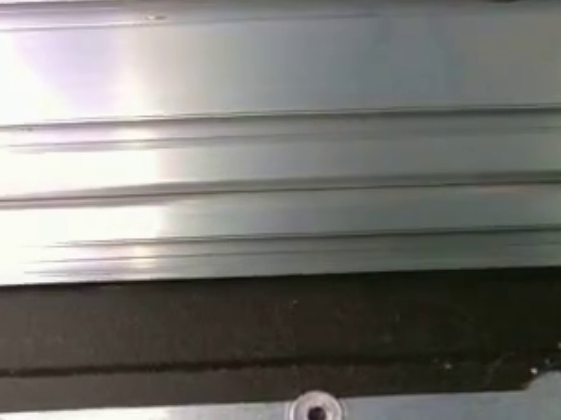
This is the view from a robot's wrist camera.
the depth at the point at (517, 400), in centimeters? 6.6 cm, roughly.
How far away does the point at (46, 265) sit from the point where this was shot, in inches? I'd estimate 10.1 in.
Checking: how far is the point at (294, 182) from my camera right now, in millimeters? About 253 mm.
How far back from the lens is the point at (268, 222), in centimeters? The point at (268, 222) sits about 25.4 cm away.
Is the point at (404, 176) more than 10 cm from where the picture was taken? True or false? True
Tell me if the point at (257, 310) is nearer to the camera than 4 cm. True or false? False
